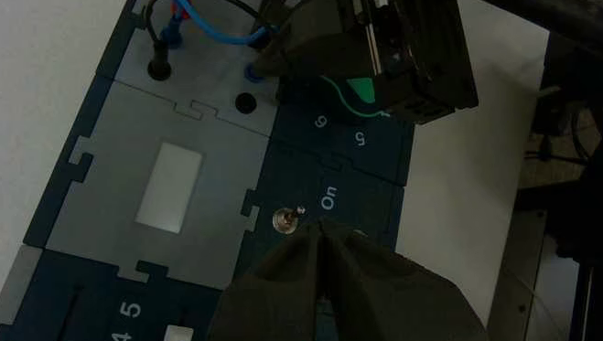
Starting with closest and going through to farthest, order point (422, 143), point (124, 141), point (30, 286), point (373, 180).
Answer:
point (30, 286)
point (124, 141)
point (373, 180)
point (422, 143)

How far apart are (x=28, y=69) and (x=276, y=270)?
0.271 metres

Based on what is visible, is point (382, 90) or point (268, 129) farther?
point (268, 129)

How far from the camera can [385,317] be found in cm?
7.4

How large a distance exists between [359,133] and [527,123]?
0.318 meters

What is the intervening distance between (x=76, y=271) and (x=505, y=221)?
1.393 feet

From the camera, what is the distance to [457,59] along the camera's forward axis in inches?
6.74

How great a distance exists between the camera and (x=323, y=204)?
0.264m

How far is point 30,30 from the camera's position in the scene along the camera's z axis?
277mm

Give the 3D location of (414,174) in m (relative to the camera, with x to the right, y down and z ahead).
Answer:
(0.114, 0.004, 0.406)

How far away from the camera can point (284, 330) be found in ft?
0.233

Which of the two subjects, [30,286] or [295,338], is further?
[30,286]

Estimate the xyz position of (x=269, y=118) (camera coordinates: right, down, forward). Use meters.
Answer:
(-0.021, -0.034, 0.259)

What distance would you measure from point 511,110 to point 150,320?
0.460 meters

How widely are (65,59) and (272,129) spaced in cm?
16.1

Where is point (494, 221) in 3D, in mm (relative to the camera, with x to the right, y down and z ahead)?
(213, 57, 441)

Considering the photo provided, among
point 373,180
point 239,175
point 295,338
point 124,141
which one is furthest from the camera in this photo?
point 373,180

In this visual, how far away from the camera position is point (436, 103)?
158mm

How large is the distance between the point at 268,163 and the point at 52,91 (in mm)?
161

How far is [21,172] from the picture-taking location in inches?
9.94

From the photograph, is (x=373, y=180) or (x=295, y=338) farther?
(x=373, y=180)

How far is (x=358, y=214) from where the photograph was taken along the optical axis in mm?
273

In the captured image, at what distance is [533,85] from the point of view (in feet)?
1.671
